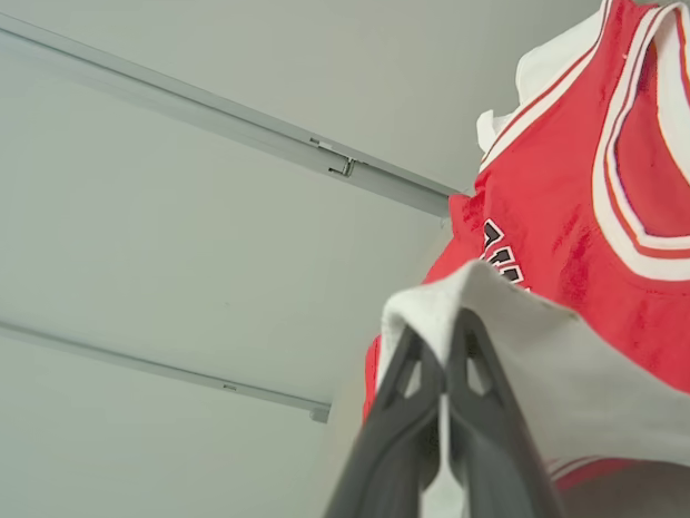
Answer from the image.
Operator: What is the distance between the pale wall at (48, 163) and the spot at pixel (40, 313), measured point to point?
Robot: 0.54 meters
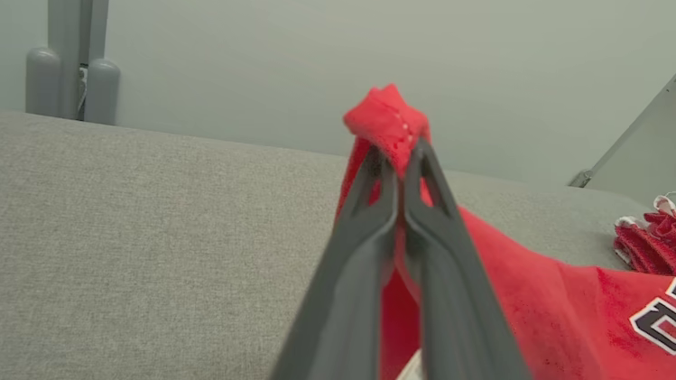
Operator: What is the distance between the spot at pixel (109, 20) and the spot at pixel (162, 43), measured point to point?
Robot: 0.06 meters
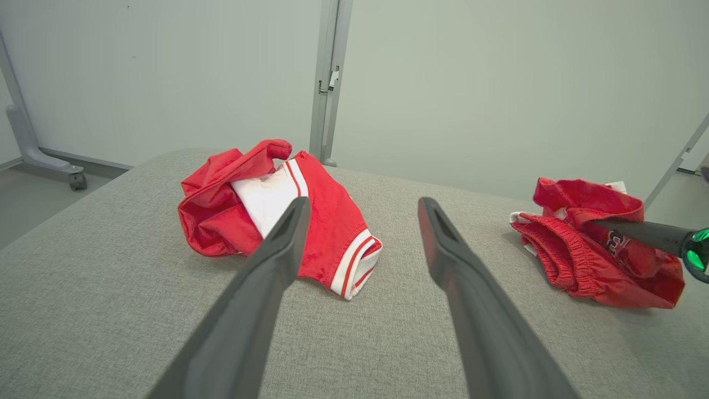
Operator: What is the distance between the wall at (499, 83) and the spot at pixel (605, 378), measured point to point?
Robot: 0.60 meters
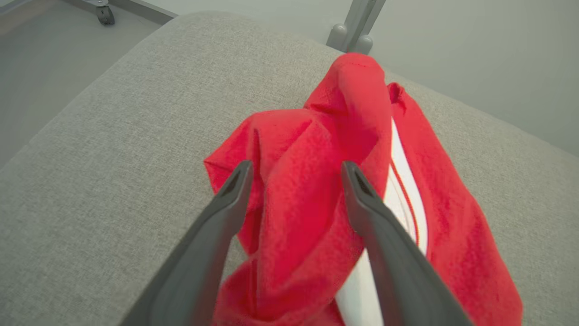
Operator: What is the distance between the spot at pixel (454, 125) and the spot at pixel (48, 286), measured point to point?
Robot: 0.32 meters
